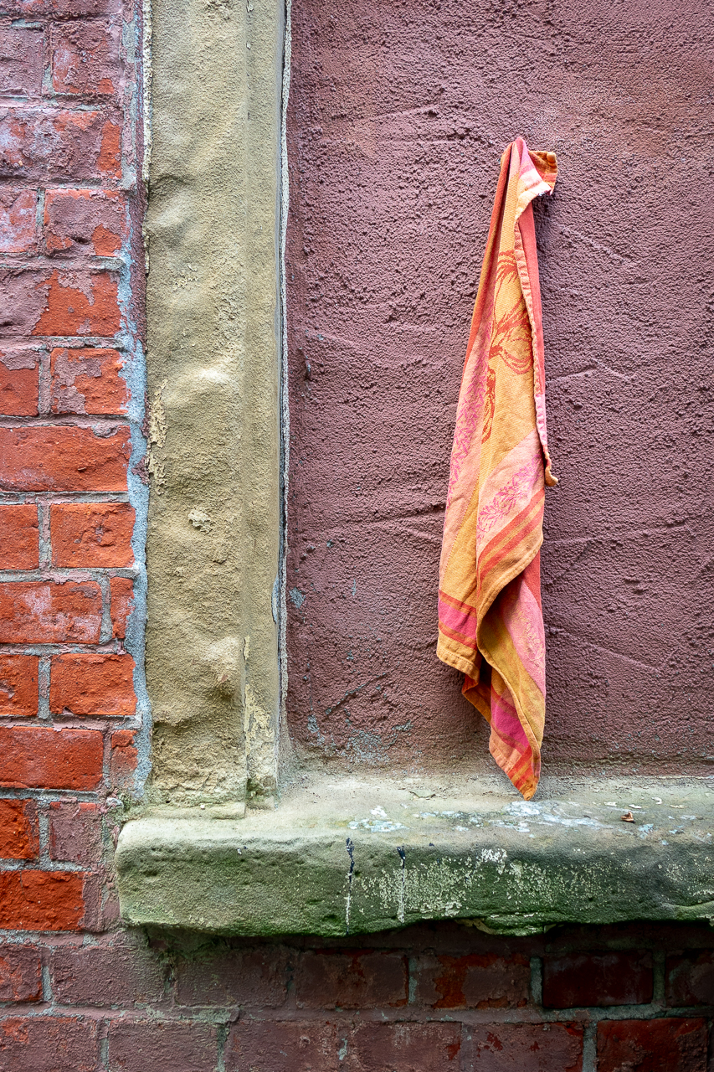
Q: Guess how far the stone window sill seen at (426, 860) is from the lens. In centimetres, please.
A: 76.5 centimetres from the camera.
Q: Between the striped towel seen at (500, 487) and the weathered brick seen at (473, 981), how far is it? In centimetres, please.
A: My estimate is 50.4 centimetres.
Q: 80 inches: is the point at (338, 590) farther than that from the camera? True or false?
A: false
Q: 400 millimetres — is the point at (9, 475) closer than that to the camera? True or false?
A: false
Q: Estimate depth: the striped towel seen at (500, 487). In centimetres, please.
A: Roughly 80.6 centimetres.
